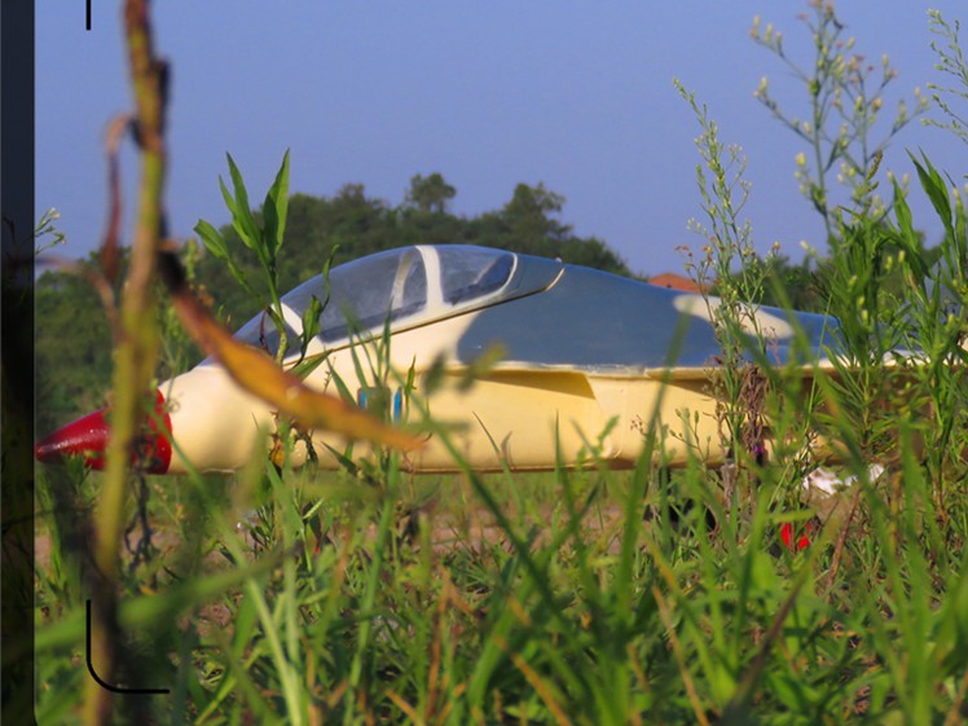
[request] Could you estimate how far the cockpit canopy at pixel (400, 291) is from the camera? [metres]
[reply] 1.75 m
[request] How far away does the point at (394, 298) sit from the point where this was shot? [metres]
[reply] 1.69 m
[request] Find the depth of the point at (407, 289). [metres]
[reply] 1.76 m
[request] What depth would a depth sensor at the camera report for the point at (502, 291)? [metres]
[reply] 1.75 m
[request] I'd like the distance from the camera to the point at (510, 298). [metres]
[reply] 1.76 m
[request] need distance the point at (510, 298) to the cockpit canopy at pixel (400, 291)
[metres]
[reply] 0.11 m
